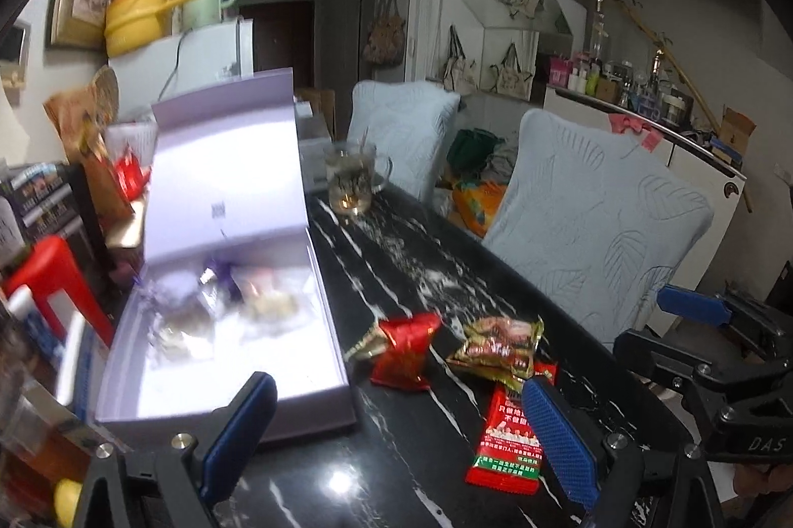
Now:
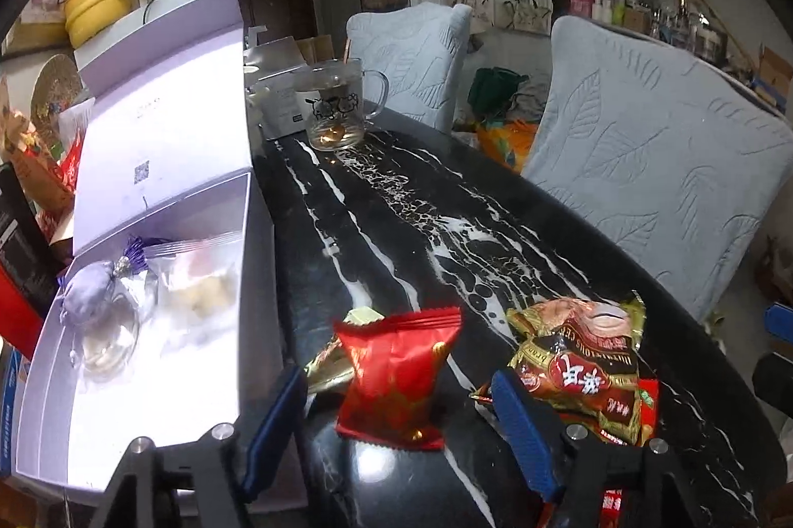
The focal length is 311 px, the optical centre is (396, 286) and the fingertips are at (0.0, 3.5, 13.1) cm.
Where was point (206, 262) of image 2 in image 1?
[279, 284]
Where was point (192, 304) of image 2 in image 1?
[266, 310]
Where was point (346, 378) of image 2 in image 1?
[379, 351]
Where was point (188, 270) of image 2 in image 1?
[272, 287]
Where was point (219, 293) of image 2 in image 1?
[288, 305]
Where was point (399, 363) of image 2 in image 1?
[412, 338]
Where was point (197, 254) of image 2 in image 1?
[273, 277]
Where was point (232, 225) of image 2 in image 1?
[292, 262]
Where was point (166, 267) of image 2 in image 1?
[253, 283]
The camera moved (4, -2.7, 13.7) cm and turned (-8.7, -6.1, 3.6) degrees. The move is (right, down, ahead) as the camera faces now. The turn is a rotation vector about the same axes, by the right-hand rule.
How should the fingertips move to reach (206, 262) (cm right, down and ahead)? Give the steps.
Match in image 1: (279, 284)
Lens distortion: too large to triangulate
Depth by eye ≈ 17.9 cm
Right of the camera ≈ -12.6 cm
Down from the camera ≈ -1.6 cm
From the fingertips = (right, down, depth) - fingertips = (-12.6, -1.6, 17.9) - (0.0, 3.5, 13.1) = (-12.6, -5.1, 4.8) cm
Between the fingers? no
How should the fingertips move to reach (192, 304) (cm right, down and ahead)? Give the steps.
Match in image 1: (266, 310)
Lens distortion: too large to triangulate
Depth by eye ≈ 17.1 cm
Right of the camera ≈ -13.3 cm
Down from the camera ≈ 1.2 cm
From the fingertips = (right, down, depth) - fingertips = (-13.3, 1.2, 17.1) - (0.0, 3.5, 13.1) = (-13.3, -2.3, 4.0) cm
Between the fingers? no
